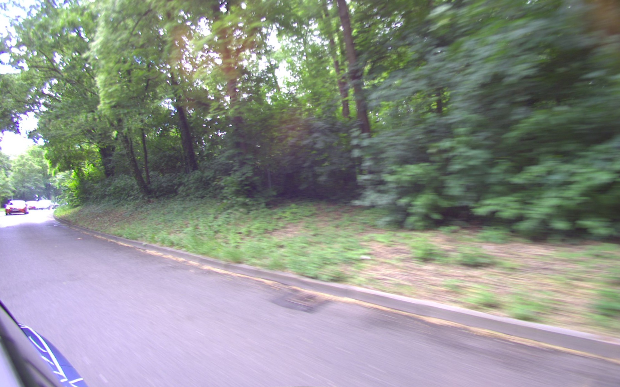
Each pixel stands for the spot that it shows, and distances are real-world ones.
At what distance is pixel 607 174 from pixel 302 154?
315 inches

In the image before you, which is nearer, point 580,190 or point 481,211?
point 580,190

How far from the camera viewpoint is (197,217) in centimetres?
1116

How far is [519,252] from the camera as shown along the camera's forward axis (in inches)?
187

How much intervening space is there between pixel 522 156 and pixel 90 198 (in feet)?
90.2

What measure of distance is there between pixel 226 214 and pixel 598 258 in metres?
9.20

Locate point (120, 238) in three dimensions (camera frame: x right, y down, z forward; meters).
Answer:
(-5.99, 1.45, 10.46)

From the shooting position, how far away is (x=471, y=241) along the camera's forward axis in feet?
18.2

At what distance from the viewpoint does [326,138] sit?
11522 millimetres

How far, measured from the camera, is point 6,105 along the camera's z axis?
19.0 metres

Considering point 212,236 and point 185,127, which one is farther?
point 185,127

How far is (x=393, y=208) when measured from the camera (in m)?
8.44

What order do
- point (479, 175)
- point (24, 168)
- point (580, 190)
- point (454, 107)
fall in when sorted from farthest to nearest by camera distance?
point (24, 168)
point (454, 107)
point (479, 175)
point (580, 190)

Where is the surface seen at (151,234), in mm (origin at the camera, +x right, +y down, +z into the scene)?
(-4714, 1251, 9875)

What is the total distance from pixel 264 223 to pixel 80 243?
6.33 metres

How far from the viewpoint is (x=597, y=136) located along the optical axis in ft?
17.1

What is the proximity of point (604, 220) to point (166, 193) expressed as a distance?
16.7 meters

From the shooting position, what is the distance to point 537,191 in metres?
5.35

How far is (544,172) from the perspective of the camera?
5.11 metres

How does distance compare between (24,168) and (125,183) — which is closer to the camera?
(125,183)

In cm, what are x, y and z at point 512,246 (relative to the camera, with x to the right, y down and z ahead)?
(323, 83, 502)

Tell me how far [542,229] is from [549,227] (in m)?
0.12

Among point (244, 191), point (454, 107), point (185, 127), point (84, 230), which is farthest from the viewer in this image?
point (185, 127)
